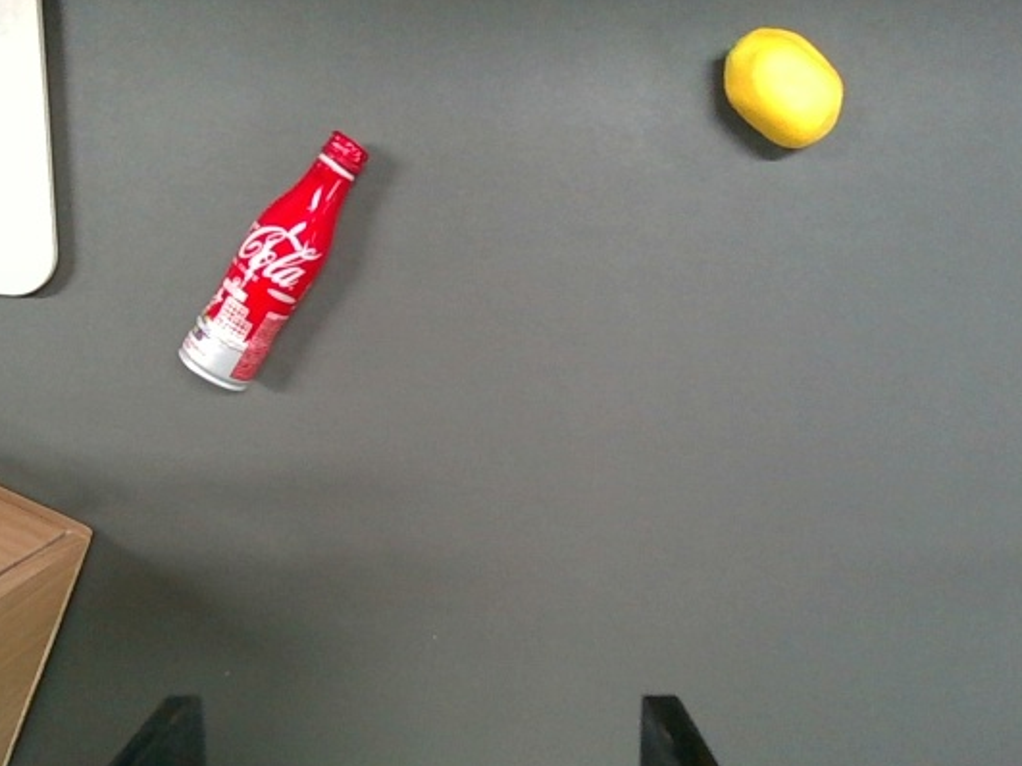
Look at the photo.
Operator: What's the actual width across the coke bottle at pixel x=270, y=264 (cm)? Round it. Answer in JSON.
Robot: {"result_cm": 5}
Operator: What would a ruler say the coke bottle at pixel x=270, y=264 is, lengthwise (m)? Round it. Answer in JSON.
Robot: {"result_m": 0.19}
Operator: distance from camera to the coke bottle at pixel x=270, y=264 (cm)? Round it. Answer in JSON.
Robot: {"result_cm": 48}
